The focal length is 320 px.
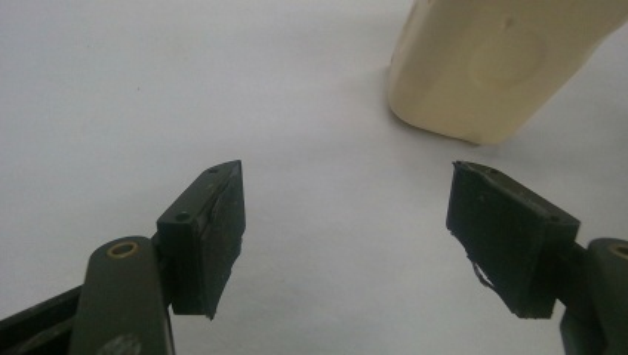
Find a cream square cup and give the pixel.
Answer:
[495,67]

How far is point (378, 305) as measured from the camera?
139 mm

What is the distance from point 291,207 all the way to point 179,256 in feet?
0.312

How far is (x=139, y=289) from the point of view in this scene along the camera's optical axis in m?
0.055

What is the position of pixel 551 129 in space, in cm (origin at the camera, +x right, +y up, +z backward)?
(17.7, 3.6, -23.8)

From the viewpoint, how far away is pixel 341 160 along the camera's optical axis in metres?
0.184

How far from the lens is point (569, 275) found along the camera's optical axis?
0.067m

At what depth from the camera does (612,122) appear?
10.16 inches

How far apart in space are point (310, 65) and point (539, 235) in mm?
193

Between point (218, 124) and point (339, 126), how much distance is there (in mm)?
72

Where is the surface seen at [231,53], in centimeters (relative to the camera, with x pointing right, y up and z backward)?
(-5.7, 8.6, -22.2)

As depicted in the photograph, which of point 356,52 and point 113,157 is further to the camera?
point 356,52

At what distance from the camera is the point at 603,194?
20.7 centimetres

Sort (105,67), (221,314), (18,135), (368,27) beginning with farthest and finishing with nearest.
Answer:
1. (368,27)
2. (105,67)
3. (18,135)
4. (221,314)

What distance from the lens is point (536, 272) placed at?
2.77 inches

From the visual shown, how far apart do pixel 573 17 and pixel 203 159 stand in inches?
7.10

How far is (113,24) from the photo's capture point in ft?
0.714

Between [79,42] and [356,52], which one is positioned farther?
[356,52]
